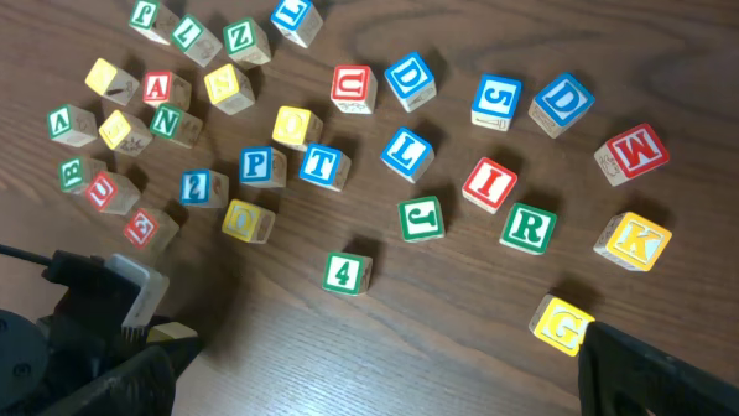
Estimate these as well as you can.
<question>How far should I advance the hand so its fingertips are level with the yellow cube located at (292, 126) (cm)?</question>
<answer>about 27.0 centimetres</answer>
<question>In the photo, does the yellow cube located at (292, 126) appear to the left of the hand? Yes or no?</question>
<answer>yes</answer>
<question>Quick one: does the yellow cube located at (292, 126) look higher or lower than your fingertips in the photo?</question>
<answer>higher</answer>
